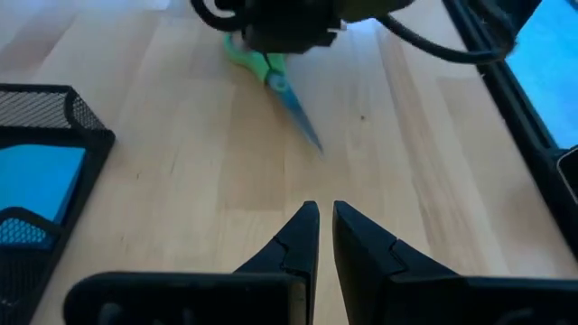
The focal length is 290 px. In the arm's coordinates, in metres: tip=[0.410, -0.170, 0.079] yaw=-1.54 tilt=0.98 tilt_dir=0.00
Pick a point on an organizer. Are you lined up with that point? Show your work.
Organizer: pixel (47, 116)
Where the gripper would land if lowered straight down: (301, 278)
Error right in the picture ≈ -0.184 m
Error up in the picture ≈ 0.102 m
Picture right, in the arm's axes = (cos(yaw), sin(yaw)) = (cos(-1.54), sin(-1.54)) = (0.031, -1.000)
Picture up, in the arm's axes = (-sin(yaw), cos(yaw)) = (1.000, 0.031)
Move = error right · picture right + error up · picture up = -0.184 · (0.031, -1.000) + 0.102 · (1.000, 0.031) = (0.096, 0.187) m
Goal = tip + move = (0.410, -0.170) + (0.096, 0.187) = (0.506, 0.017) m
Length of the move = √(0.096² + 0.187²) = 0.210 m
Lined up (within 0.02 m)? 0.210 ≥ 0.02, so no
